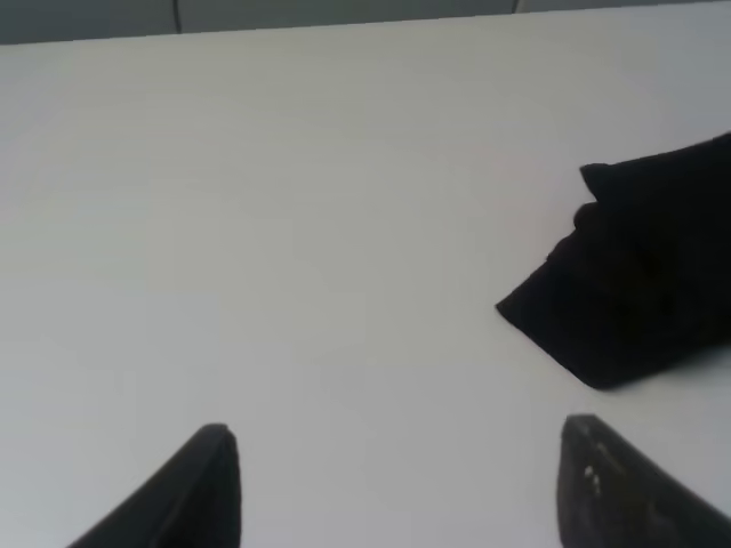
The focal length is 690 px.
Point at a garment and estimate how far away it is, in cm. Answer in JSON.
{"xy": [628, 297], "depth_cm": 40.9}
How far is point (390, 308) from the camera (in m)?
0.44
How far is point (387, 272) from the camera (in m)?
0.46
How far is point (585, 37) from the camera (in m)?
0.67
